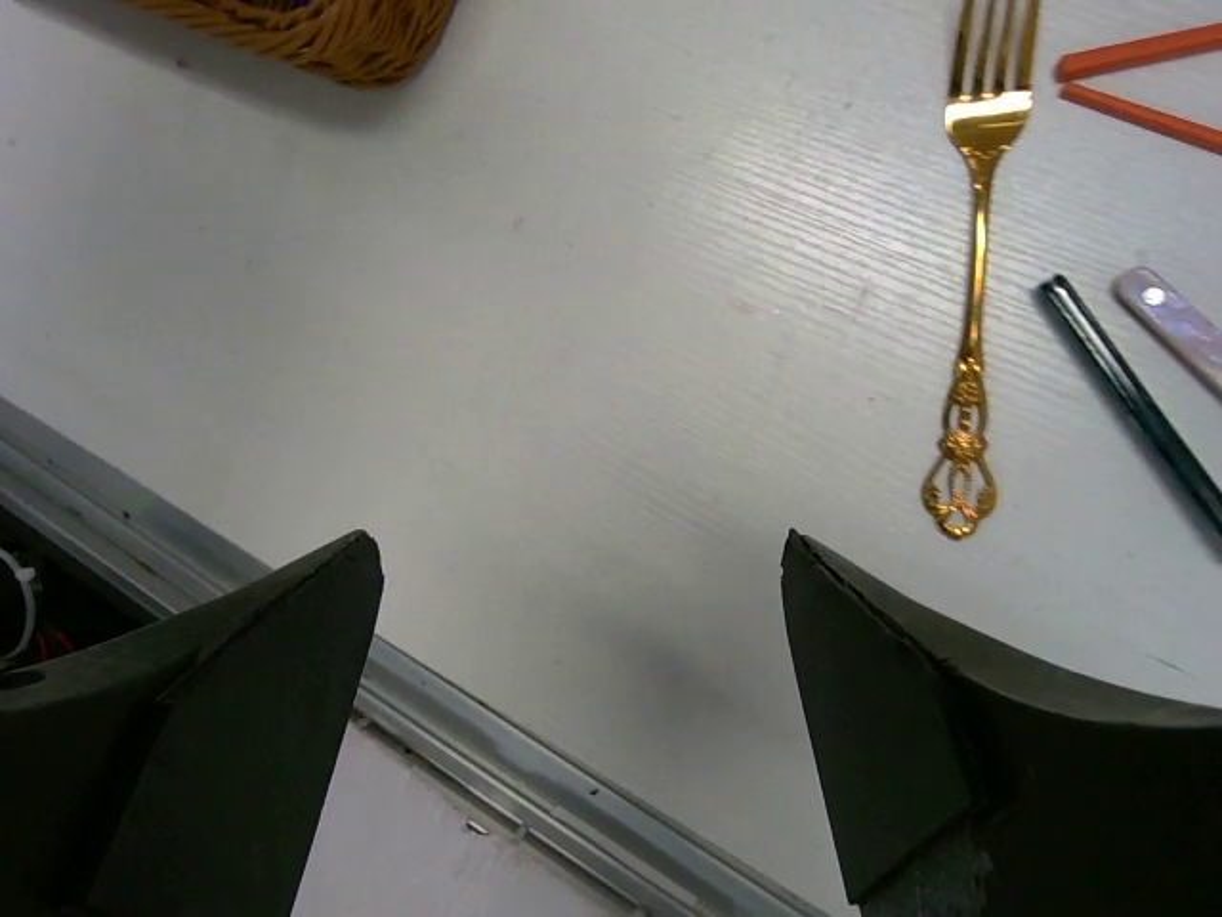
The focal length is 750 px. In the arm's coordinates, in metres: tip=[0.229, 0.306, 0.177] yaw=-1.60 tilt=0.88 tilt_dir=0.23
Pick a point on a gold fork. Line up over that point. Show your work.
Gold fork: at (990, 96)
Spot straight below the gripper: (717, 492)
Offset right in the image: about 0.097 m
Offset up in the image: about 0.146 m
Image right, in the arm's axes = (cos(yaw), sin(yaw)) = (cos(-1.60), sin(-1.60)) = (-0.029, -1.000)
Image up, in the arm's axes = (-sin(yaw), cos(yaw)) = (1.000, -0.029)
Move = offset right * image right + offset up * image up = 0.097 * (-0.029, -1.000) + 0.146 * (1.000, -0.029) = (0.143, -0.101) m
Goal = tip + move = (0.229, 0.306) + (0.143, -0.101) = (0.372, 0.205) m
Length of the move = sqrt(0.143^2 + (-0.101)^2) = 0.175 m
Lined up before the move (within 0.02 m)? 0.175 >= 0.02, so no
